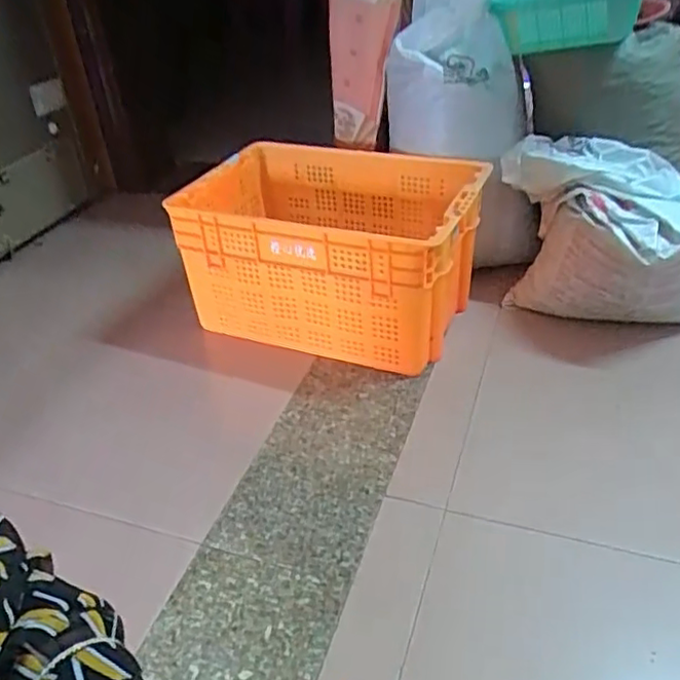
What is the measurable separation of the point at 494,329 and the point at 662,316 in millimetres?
366

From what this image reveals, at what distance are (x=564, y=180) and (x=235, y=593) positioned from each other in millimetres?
1110

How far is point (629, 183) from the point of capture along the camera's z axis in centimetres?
145.0

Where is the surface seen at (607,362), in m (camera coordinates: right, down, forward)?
(0.607, 0.050, 1.486)

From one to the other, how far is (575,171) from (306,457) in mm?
868

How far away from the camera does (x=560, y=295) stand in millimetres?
1465

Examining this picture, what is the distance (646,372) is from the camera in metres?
1.40

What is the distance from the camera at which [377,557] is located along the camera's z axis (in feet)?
3.69

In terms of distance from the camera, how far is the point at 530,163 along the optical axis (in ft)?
4.72

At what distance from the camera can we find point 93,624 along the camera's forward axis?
311 millimetres

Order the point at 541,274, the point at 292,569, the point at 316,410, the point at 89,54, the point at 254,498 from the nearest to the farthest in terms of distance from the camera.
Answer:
1. the point at 292,569
2. the point at 254,498
3. the point at 316,410
4. the point at 541,274
5. the point at 89,54

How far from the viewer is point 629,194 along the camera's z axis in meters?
1.46

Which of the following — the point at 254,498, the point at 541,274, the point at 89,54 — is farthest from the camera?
the point at 89,54

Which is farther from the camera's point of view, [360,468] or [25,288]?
[25,288]

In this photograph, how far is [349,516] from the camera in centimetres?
107.1

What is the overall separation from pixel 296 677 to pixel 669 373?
987mm

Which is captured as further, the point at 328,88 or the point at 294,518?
the point at 328,88

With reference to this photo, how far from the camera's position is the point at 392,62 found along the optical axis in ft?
4.47

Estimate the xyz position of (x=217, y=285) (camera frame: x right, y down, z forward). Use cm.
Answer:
(-26.5, -11.9, 141.4)

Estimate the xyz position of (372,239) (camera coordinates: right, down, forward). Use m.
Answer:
(0.058, -0.179, 1.168)

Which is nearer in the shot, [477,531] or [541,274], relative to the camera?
[477,531]

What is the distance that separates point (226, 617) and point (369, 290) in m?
0.63

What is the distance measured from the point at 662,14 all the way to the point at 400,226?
31.13 inches
